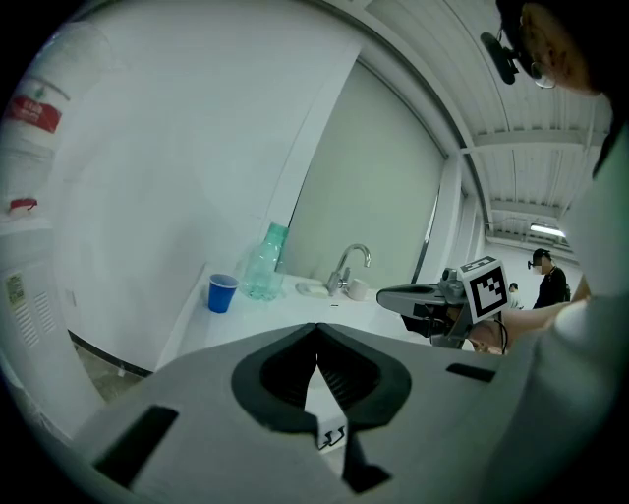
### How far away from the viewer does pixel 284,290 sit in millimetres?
Approximately 550 millimetres

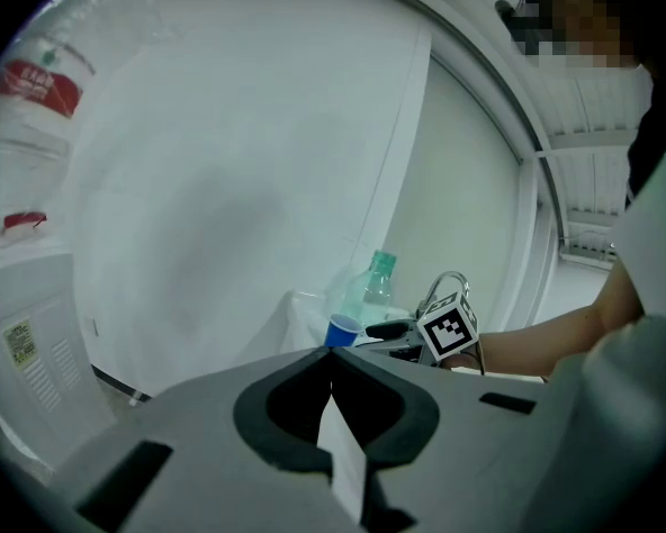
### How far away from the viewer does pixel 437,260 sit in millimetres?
Approximately 850 millimetres

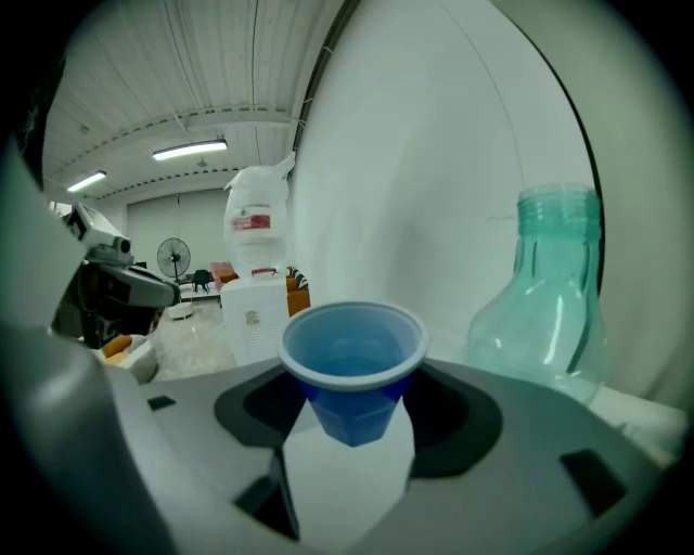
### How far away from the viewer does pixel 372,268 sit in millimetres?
Approximately 525 millimetres

